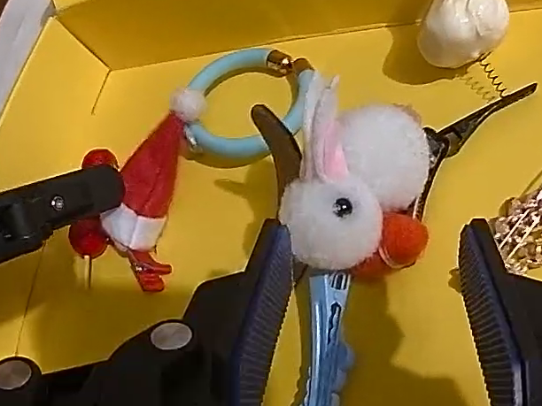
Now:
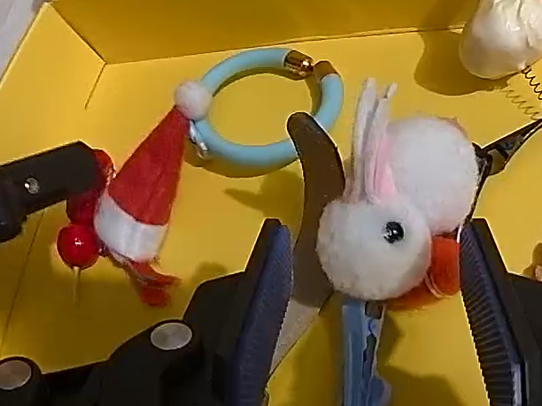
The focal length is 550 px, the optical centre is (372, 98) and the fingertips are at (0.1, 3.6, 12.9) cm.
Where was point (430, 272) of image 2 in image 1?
[382, 244]
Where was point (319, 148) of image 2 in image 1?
[279, 135]
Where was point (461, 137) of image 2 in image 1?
[412, 122]
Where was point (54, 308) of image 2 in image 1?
[69, 292]
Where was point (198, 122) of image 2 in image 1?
[192, 124]
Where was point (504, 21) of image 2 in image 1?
[454, 14]
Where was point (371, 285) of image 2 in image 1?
[325, 255]
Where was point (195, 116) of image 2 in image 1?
[189, 120]
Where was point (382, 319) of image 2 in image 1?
[345, 290]
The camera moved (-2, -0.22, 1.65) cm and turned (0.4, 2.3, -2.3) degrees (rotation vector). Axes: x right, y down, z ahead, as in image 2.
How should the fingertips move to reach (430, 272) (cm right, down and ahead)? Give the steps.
Match in image 1: (382, 244)
Lens distortion: small
Corrected for the turn = (382, 244) rotated by (-0.4, -2.3, 2.3) degrees = (354, 248)
Disparity in x = 354 - 430 = -76 px
Pixels from centre = 354 - 372 = -18 px
Depth = (focal length * move right - pixels from centre * move ahead) / disparity = (550 * (-2) - (-18) * 1.65) / (-76) = (-1100 - (-29.7)) / (-76) = -1070.3 / (-76) = 14.1 cm
Right of the camera = (x - centre x) * depth / focal length = (430 - 372) * 14.1 / 550 = 1.5 cm
Down from the camera = (y - centre y) * depth / focal length = (272 - 98) * 14.1 / 550 = 4.5 cm
Offset = (right, down, depth) - fingertips = (1.5, 4.5, 14.1) - (0.1, 3.6, 12.9) = (1.4, 0.9, 1.2) cm
Would the fingertips close on that exact spot? maybe
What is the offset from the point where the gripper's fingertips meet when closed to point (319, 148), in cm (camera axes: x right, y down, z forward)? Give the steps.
Match in image 1: (279, 135)
Lens distortion: small
Corrected for the turn = (279, 135) rotated by (-0.4, -2.3, 2.3) degrees = (255, 135)
Disparity in x = 255 - 319 = -64 px
Pixels from centre = 255 - 372 = -117 px
Depth = (focal length * move right - pixels from centre * move ahead) / disparity = (550 * (-2) - (-117) * 1.65) / (-64) = (-1100 - (-193.05)) / (-64) = -906.95 / (-64) = 14.2 cm
Right of the camera = (x - centre x) * depth / focal length = (319 - 372) * 14.2 / 550 = -1.4 cm
Down from the camera = (y - centre y) * depth / focal length = (148 - 98) * 14.2 / 550 = 1.3 cm
Offset = (right, down, depth) - fingertips = (-1.4, 1.3, 14.2) - (0.1, 3.6, 12.9) = (-1.5, -2.3, 1.3) cm
Would the fingertips close on that exact spot? no
